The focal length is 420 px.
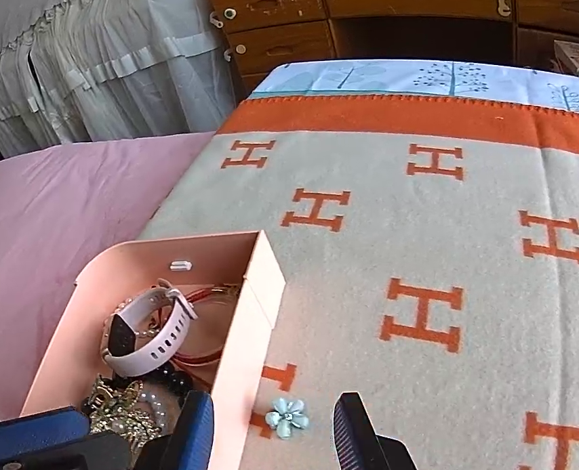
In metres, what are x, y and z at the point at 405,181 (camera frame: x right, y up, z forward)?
(0.089, 0.043, 0.313)

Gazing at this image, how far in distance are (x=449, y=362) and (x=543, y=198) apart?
0.515 ft

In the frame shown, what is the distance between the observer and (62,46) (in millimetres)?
1292

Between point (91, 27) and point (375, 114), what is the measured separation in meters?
1.274

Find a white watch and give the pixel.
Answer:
(153,332)

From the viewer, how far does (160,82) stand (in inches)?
51.20

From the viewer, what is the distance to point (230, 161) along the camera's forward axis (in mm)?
397

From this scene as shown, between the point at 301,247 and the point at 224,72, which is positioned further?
the point at 224,72

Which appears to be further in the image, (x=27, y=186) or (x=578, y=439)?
(x=27, y=186)

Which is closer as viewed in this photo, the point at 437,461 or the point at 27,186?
the point at 437,461

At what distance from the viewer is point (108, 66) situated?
1.298 metres

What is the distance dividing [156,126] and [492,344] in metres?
1.466

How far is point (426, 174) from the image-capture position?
314 mm

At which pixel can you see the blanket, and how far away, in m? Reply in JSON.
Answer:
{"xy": [491, 259], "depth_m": 0.242}

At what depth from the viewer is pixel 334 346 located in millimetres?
227

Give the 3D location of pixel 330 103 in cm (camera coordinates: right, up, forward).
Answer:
(4.4, 14.2, 43.0)

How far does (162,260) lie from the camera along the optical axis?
0.891 ft

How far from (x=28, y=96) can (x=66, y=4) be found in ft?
1.566

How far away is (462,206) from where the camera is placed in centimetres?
28.0

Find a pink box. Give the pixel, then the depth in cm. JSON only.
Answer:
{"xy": [247, 332], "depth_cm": 21.0}
